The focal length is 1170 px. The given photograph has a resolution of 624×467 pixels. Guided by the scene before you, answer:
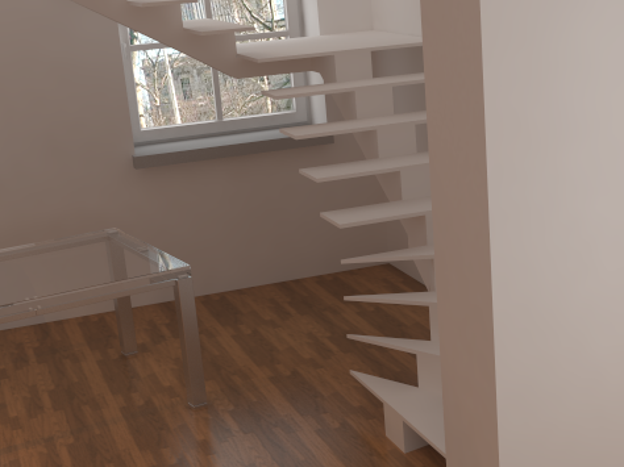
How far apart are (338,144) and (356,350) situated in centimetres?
190

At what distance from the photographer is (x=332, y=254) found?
818 cm

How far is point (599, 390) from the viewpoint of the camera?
4330mm

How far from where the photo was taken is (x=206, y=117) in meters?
9.85

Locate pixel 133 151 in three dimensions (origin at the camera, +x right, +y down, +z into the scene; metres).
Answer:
(-1.13, -0.52, 7.60)

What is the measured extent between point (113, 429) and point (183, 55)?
4.56 m

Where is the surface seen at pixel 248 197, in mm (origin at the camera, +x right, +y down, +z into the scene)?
(-423, -235, 7899)

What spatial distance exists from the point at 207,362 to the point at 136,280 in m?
1.09

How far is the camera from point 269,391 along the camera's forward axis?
6128 mm

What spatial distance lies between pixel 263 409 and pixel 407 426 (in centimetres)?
95

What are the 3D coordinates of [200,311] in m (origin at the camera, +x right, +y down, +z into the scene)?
(-0.71, 0.50, 7.60)

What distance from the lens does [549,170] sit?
407cm

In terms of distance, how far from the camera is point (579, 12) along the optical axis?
397 cm

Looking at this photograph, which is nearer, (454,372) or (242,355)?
(454,372)

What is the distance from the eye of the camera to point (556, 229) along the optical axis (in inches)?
162

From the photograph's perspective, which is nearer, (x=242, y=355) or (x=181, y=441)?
(x=181, y=441)

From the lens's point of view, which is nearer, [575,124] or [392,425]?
[575,124]

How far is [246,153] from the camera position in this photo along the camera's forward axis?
7.75 metres

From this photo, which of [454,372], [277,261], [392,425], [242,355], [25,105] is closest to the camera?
[454,372]

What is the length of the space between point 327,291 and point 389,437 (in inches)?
96.8

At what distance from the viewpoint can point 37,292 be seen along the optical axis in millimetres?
5590

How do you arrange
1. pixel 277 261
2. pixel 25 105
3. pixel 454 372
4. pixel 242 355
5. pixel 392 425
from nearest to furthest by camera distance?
1. pixel 454 372
2. pixel 392 425
3. pixel 242 355
4. pixel 25 105
5. pixel 277 261

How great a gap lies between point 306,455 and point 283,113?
3.43 m
